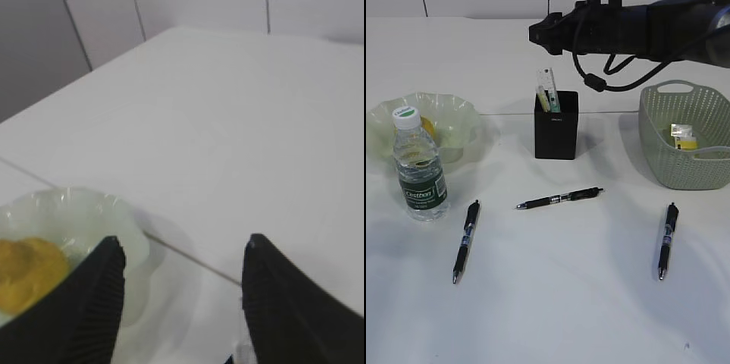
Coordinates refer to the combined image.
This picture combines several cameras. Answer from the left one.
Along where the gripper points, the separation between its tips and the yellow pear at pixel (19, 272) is 164 mm.
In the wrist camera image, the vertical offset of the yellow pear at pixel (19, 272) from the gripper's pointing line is 145 mm down.
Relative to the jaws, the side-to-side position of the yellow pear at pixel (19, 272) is 137 mm left.
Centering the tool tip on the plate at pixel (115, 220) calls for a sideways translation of 64 mm left.
